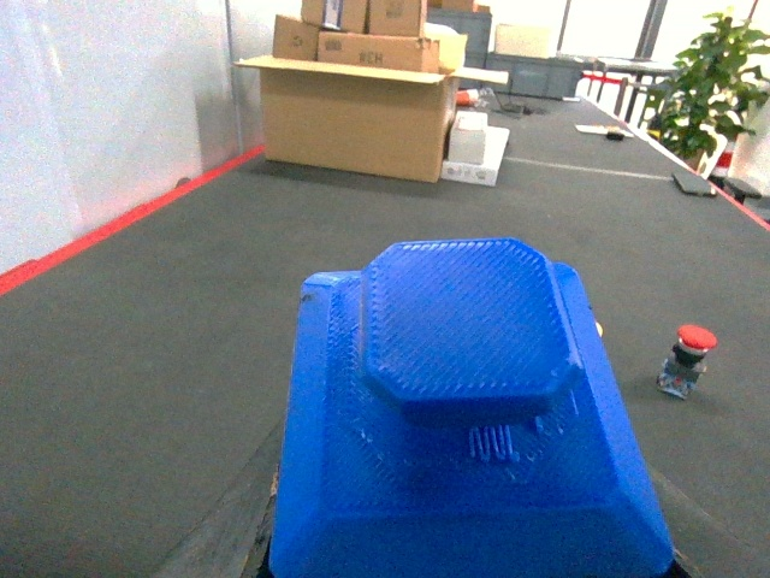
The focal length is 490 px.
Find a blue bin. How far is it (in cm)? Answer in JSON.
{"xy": [461, 444], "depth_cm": 6.4}
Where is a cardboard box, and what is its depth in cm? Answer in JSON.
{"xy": [295, 36], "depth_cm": 117.4}
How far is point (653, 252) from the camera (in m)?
0.946
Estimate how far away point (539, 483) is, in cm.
6.1
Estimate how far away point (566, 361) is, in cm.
6.2
